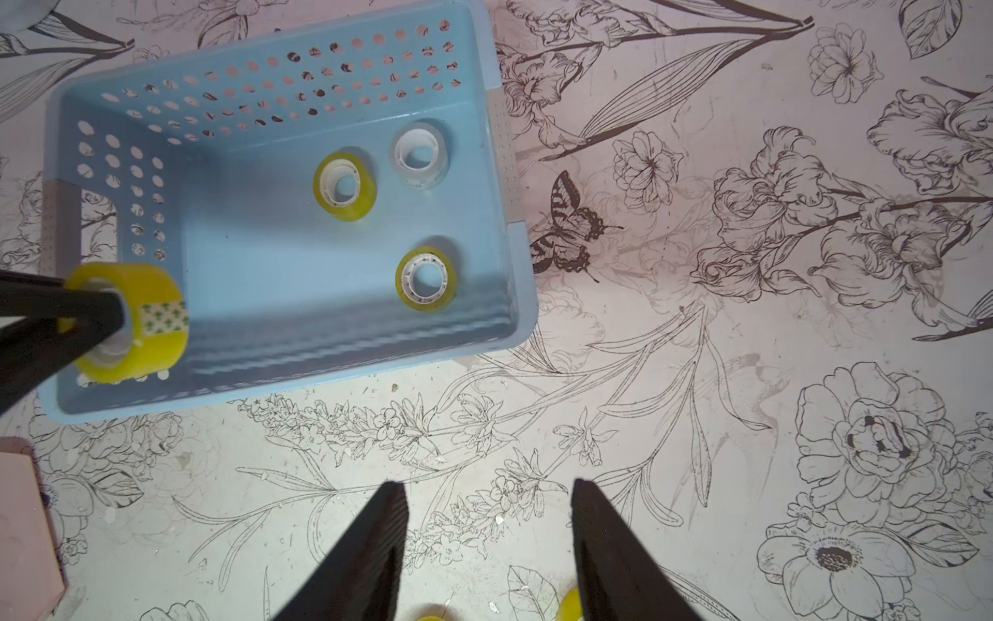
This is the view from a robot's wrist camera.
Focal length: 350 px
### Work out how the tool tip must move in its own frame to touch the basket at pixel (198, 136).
left 24.3 cm, up 7.6 cm and forward 25.1 cm

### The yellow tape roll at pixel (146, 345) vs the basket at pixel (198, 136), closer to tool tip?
yellow tape roll

